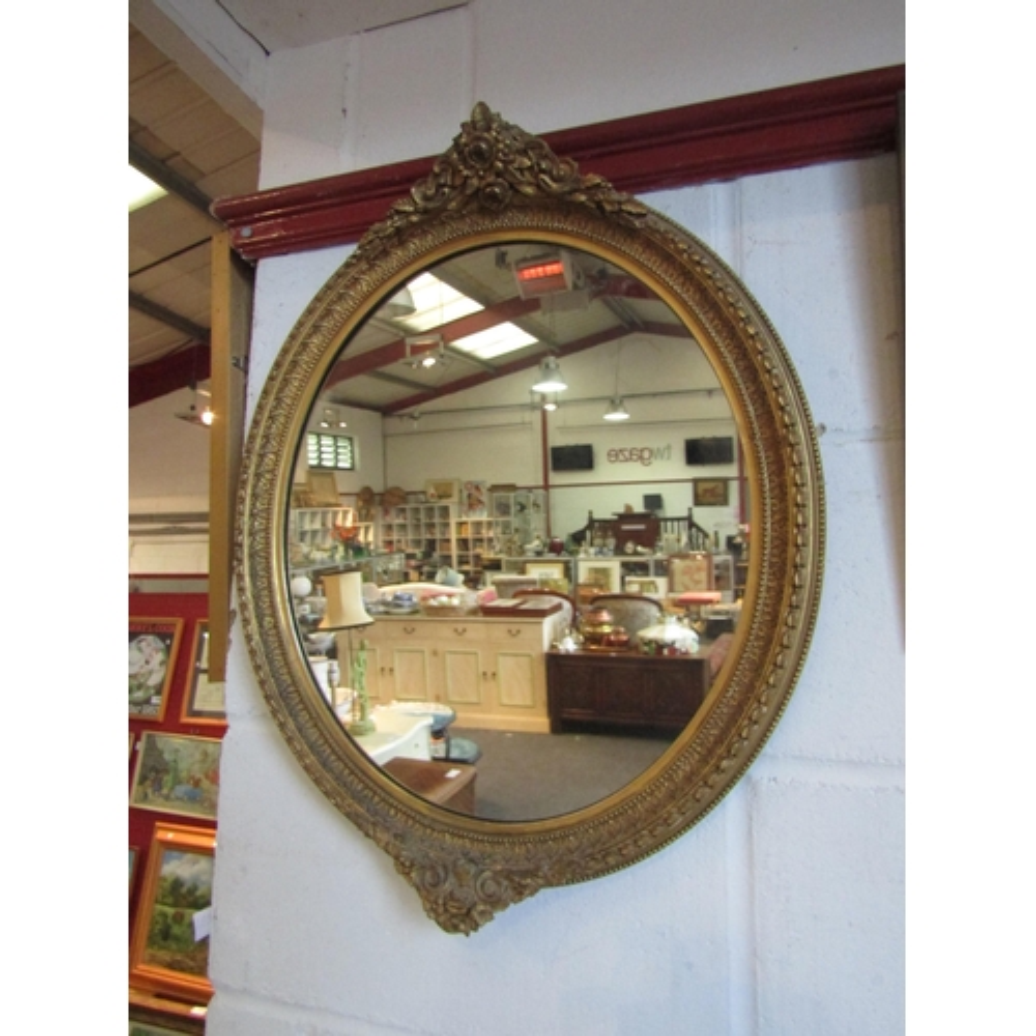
how far away is the mirror glass from the camera in this shot
Reply in plain English.
About 94.9 cm.
Quick one: depth of the oval gilt mirror? Reply in plain English.
Depth: 94.0 cm.
In this picture, how far from the camera is point (666, 773)? Reply in plain English.
Somewhere near 86.6 cm.
At what distance from the camera does the gilt gesso frame @ (778, 477) appear? Reply in plain English.
The camera is 85.3 cm from the gilt gesso frame @ (778, 477).
I want to know how far point (744, 9) is from the camera. Reply in plain English.
The depth is 92.7 cm.
Estimate depth: point (869, 589). Reply in plain English.
Approximately 86.2 cm.
Say whether point (645, 771) is located less than 200 cm from the camera that shot this. (yes/no)
Yes.
